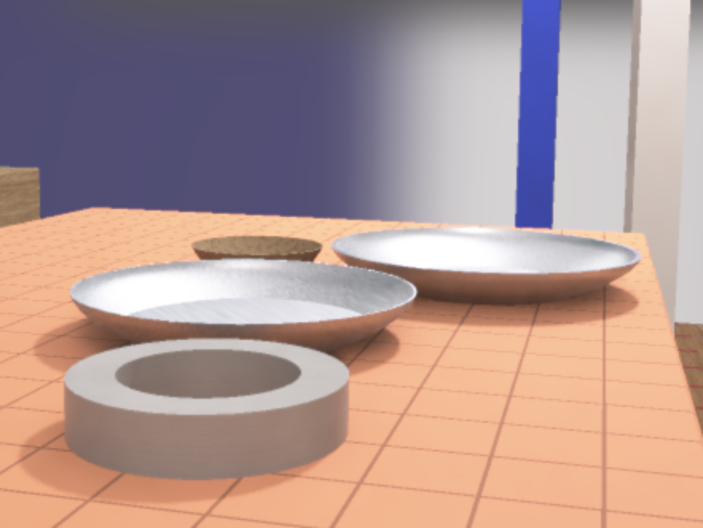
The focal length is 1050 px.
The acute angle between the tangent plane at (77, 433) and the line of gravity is 0 degrees.
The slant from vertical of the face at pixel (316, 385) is 90 degrees.
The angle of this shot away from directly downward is 81 degrees.
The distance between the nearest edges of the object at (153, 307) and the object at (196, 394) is 0.018 metres.
